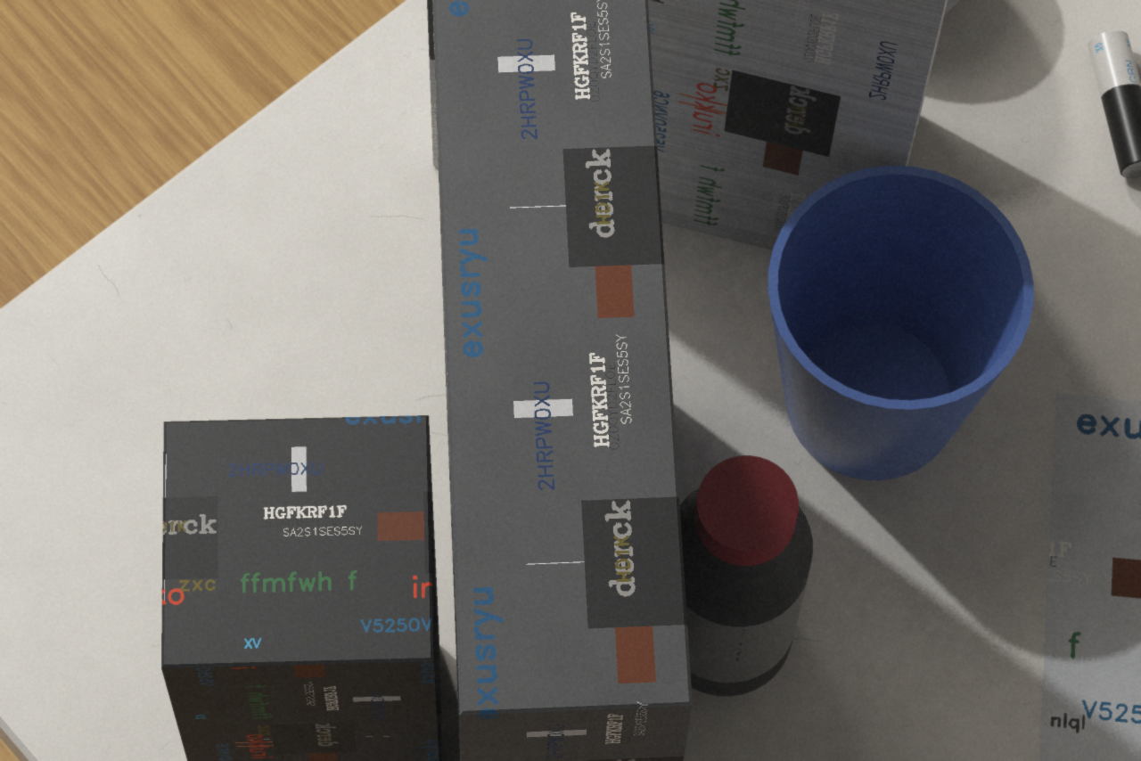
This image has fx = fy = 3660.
In the comparison between the battery at 1120,96 and the box at 301,589, the closer to the camera is the box.
In the comparison between the point at 130,503 and the point at 186,740, the closer to the camera is the point at 186,740.
In this image, the depth of the cup at 893,315 is roughly 1215 millimetres.
The bottle at 742,574 lies at roughly 1085 millimetres from the camera.
The camera sees the point at 444,675 at a depth of 1177 millimetres.
The photo places the point at 147,610 at a depth of 1184 millimetres.
From the box at 301,589 to the battery at 1120,96 it is 404 millimetres.
